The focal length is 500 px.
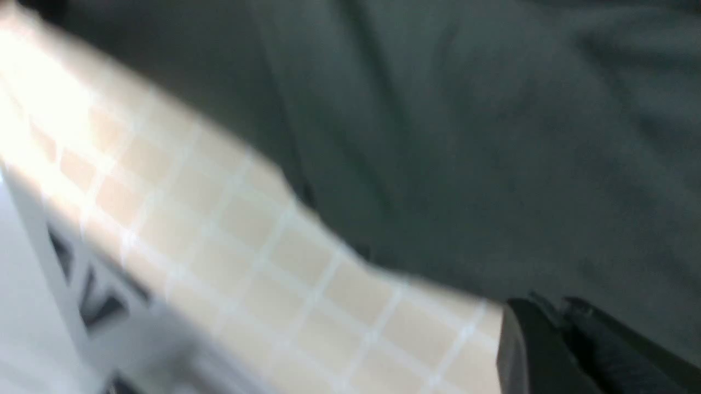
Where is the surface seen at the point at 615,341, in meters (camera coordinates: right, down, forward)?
(0.041, 0.022, 0.081)

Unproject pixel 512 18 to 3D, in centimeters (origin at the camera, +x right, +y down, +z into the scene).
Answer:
(8.9, -11.0, 29.2)

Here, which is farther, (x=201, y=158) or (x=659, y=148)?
(x=201, y=158)

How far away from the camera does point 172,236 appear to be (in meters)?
0.364

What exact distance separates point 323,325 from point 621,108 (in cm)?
22.4

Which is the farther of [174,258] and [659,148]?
[174,258]

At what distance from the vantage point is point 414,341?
1.035 ft

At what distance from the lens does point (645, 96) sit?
0.279 metres

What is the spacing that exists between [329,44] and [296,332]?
192 mm

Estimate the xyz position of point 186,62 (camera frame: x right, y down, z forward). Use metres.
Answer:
(-0.125, -0.103, 0.357)

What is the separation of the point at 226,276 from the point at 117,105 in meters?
0.157

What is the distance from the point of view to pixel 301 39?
1.071 ft

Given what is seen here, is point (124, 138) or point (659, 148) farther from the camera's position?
point (124, 138)

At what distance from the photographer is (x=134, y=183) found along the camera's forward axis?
37.5cm

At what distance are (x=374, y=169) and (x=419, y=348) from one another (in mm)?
117

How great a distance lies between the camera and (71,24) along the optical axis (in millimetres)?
382

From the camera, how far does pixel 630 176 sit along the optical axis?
0.924ft

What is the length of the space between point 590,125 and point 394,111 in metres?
0.115

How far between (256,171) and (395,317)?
139 millimetres

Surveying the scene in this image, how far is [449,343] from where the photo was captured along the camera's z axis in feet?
1.015

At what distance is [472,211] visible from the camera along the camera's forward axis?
306 millimetres
